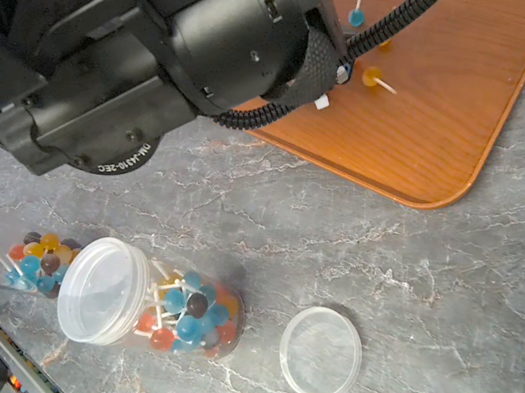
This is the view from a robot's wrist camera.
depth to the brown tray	31.5cm
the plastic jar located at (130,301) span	12.4cm
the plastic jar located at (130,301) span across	5.6cm
